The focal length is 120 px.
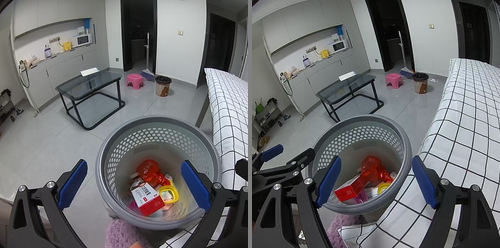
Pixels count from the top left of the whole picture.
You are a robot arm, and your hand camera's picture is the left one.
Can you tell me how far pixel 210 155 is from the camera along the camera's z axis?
20.3cm

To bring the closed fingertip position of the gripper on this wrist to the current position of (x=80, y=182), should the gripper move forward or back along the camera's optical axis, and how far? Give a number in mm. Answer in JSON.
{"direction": "back", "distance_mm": 40}

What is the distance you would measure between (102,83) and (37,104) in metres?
1.392

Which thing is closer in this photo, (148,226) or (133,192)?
(148,226)

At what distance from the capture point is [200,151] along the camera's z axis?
0.243 meters

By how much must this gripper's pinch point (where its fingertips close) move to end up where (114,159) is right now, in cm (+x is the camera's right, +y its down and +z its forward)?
(-3.6, 4.8, 15.2)

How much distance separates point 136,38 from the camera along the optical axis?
2.428 meters

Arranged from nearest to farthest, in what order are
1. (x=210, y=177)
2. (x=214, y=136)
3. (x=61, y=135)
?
(x=210, y=177), (x=214, y=136), (x=61, y=135)

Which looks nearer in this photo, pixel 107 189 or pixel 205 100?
pixel 107 189

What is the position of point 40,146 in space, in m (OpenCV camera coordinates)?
(-1.052, 0.269, 1.166)

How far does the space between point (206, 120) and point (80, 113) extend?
172.0 centimetres

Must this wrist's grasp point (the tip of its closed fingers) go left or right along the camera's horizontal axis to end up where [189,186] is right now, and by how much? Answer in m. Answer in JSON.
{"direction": "right", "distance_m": 0.044}

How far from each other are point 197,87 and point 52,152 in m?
2.667

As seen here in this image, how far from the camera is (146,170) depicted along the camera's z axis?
0.347 meters

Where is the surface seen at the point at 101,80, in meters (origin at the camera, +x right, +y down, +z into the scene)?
(-0.263, -0.507, 1.273)

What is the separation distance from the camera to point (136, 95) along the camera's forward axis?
1785 mm

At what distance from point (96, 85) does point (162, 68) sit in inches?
63.42

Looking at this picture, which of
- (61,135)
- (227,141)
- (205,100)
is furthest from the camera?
(61,135)

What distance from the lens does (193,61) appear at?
64.83 inches

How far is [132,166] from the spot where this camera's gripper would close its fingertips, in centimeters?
26.0

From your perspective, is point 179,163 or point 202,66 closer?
point 179,163

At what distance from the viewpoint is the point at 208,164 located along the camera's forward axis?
202 millimetres

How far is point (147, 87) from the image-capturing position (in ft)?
6.419

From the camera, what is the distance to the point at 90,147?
3.701 ft

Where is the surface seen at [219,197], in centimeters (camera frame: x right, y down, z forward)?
(5.9, 4.6, 4.3)

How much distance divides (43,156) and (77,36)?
86.81 inches

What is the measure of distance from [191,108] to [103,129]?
1.242m
